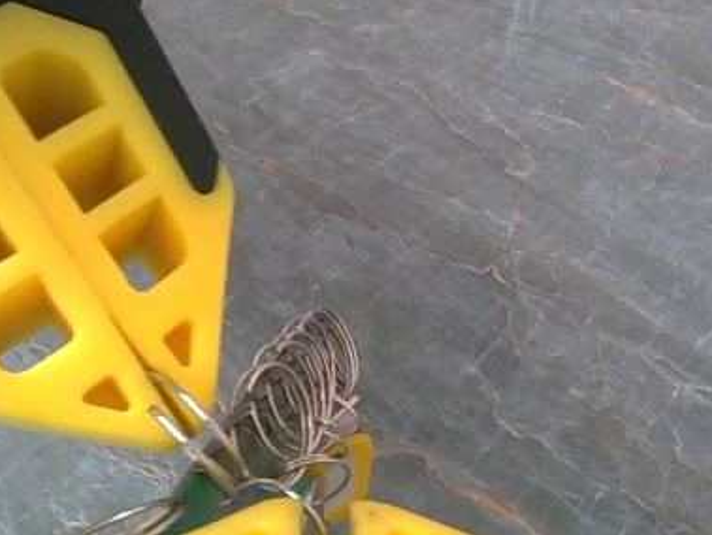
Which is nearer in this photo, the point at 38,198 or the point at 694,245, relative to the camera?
the point at 38,198

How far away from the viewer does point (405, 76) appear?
1.384 feet

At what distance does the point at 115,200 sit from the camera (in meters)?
0.10

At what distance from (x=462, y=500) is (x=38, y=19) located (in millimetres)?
206

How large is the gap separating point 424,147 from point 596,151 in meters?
0.09

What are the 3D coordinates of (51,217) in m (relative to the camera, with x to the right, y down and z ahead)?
(-0.040, -0.006, 0.094)

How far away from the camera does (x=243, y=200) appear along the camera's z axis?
351mm

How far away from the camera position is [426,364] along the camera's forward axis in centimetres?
28.7

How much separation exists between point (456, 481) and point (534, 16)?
1.065 feet

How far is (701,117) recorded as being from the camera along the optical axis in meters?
0.39

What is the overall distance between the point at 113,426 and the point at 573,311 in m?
0.24

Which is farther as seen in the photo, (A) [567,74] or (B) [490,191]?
(A) [567,74]

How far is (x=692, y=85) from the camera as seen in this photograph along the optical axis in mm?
413

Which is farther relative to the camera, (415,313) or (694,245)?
(694,245)

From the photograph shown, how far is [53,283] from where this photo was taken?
3.70 inches

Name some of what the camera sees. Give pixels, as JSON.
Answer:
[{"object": "yellow tag", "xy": [355, 466]}]

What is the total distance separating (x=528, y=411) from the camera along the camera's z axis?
27.3 centimetres

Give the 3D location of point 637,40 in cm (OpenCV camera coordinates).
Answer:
(16.9, -13.7, 44.6)
